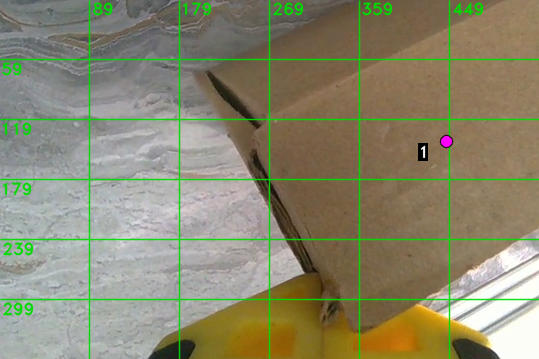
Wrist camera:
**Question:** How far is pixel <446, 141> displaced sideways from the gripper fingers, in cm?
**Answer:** right: 2.6

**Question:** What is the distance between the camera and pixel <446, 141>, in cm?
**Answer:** 8.6

